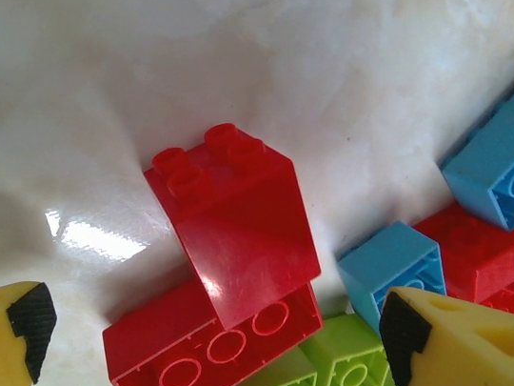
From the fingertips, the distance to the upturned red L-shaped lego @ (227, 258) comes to 0.5 inches.
